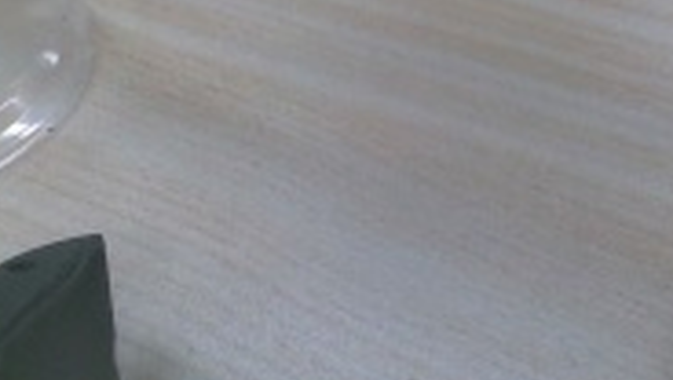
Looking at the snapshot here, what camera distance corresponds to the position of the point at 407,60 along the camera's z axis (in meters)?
0.130

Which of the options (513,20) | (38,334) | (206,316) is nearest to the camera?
(38,334)

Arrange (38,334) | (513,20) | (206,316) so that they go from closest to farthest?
(38,334)
(206,316)
(513,20)

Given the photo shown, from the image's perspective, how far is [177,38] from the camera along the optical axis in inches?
5.26

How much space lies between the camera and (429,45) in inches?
5.16

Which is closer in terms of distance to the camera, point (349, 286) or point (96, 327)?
point (96, 327)

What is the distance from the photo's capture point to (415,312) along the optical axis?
10.7 centimetres

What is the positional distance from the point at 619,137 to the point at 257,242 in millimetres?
57

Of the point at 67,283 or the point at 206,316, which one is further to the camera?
the point at 206,316

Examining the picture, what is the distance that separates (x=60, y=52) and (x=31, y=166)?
0.019 meters

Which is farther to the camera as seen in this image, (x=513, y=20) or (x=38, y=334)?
(x=513, y=20)

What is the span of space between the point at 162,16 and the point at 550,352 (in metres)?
0.083

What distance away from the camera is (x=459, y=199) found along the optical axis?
0.116m

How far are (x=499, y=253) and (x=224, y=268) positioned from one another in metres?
0.039

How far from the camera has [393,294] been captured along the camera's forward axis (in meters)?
0.109

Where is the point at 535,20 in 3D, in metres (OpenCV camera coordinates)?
(0.034, -0.028, 0.133)

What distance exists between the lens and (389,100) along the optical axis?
0.126 meters

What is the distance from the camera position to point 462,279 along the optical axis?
110 mm

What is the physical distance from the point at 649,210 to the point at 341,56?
5.4cm

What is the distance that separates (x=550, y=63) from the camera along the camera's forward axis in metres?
0.129

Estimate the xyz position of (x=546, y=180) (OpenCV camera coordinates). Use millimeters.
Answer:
(31, -1, 117)

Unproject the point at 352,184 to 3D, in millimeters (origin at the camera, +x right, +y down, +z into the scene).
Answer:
(3, -1, 118)
